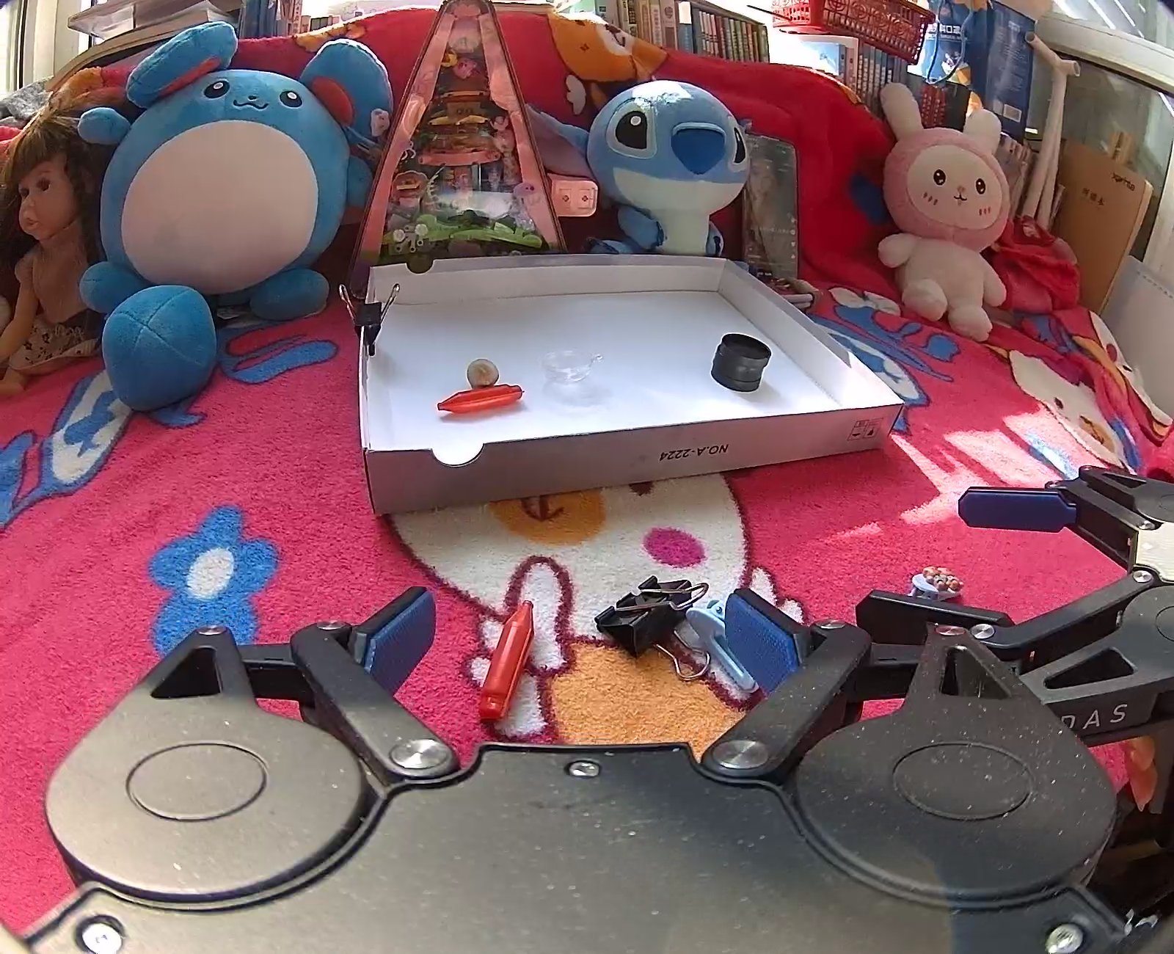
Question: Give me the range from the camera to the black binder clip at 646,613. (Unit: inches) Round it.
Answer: about 7 inches

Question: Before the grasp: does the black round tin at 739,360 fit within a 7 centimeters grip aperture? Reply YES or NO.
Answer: YES

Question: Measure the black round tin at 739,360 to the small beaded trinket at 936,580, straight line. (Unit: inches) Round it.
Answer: about 7 inches

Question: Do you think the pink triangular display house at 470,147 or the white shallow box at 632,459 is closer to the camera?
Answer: the white shallow box

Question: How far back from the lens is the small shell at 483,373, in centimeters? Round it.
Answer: about 29 centimeters

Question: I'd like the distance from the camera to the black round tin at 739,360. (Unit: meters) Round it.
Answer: about 0.33 meters

